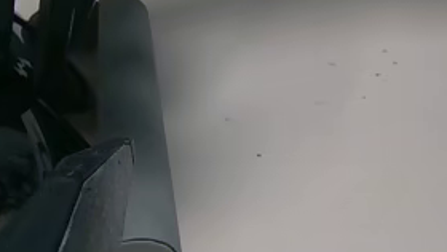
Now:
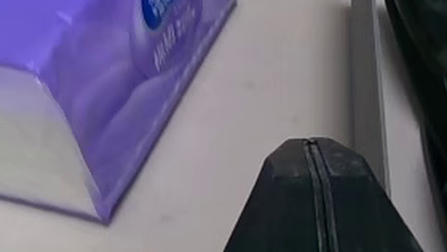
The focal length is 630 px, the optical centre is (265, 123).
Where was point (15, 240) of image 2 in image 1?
out of view
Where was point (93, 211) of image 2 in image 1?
out of view
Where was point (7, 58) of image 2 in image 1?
out of view
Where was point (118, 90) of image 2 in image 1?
out of view
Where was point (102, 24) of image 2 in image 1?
out of view
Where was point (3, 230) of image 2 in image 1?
out of view
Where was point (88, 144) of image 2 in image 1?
out of view
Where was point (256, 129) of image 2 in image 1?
out of view
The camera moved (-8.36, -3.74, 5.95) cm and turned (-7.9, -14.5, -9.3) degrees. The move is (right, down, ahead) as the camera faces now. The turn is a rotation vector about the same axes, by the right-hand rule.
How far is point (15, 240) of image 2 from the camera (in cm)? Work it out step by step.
Same point in image 1: out of view, so can't triangulate
Depth ≈ 19.8 cm
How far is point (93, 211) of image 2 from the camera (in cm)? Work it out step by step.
Same point in image 1: out of view, so can't triangulate
Depth ≈ 19.5 cm
